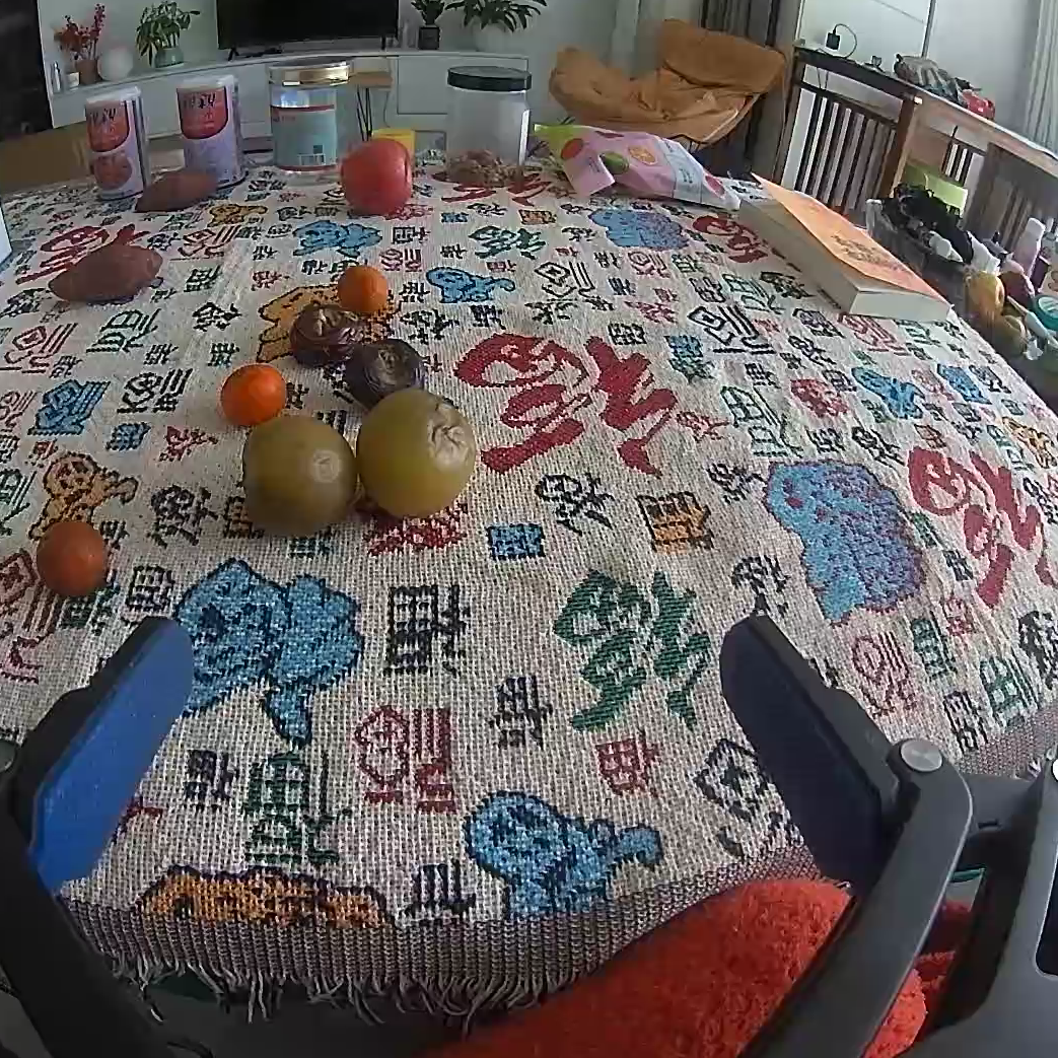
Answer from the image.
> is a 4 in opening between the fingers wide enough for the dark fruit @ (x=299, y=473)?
yes
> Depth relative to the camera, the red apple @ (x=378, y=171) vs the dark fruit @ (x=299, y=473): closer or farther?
farther
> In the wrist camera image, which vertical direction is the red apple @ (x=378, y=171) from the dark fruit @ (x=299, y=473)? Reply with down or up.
up
